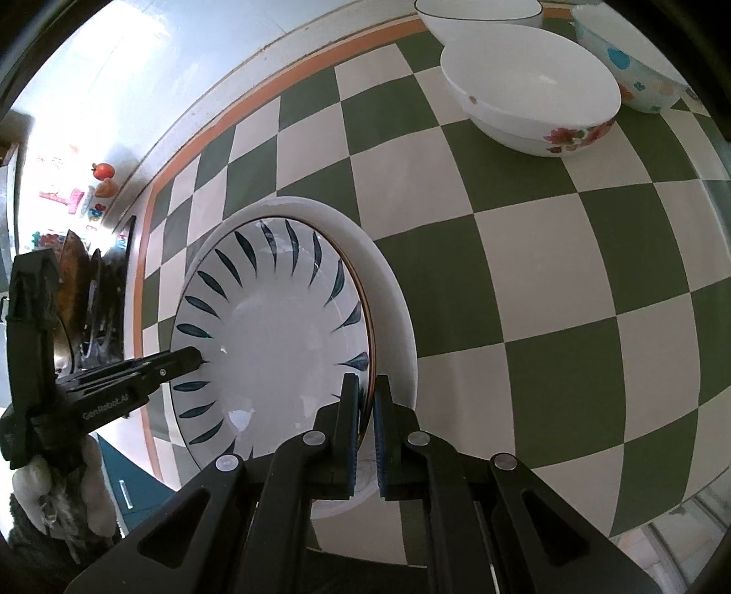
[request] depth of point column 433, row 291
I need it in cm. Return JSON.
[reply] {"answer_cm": 15.9}
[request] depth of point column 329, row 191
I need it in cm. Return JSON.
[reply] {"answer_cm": 19.7}
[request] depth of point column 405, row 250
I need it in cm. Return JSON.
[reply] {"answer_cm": 16.9}
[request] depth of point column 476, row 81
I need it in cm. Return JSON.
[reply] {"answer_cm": 15.1}
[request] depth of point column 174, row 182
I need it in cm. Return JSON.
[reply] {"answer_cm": 32.9}
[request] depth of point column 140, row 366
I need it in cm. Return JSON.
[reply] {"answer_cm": 13.8}
